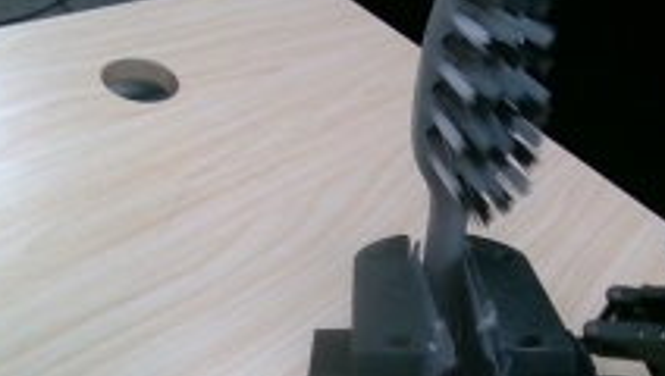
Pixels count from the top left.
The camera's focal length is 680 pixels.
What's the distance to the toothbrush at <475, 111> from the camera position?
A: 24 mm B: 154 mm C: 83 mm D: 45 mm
C
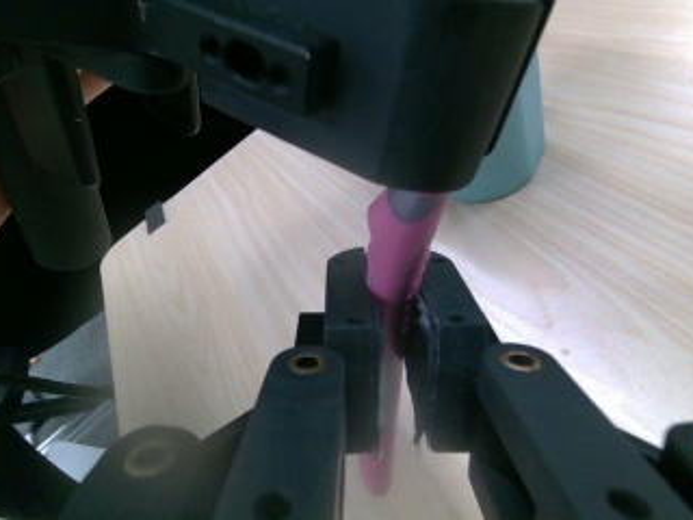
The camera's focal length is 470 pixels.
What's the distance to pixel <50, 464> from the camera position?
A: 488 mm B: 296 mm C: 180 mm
A
